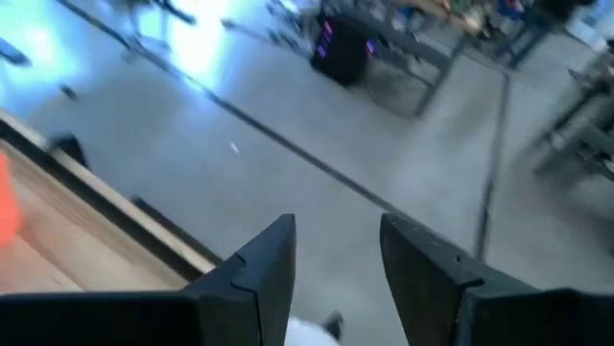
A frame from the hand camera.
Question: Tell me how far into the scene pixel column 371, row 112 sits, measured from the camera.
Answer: Approximately 2.70 m

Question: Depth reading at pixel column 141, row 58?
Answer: Approximately 2.30 m

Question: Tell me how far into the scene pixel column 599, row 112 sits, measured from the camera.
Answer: Approximately 2.58 m

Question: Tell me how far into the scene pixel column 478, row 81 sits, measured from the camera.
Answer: Approximately 3.94 m

